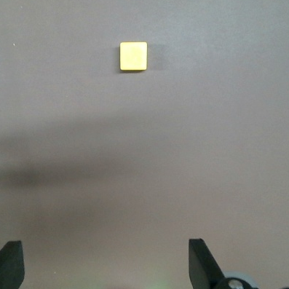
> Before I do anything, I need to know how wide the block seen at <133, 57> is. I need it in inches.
It measures about 2.1 inches.
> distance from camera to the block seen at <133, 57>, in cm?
Its depth is about 53.3 centimetres.
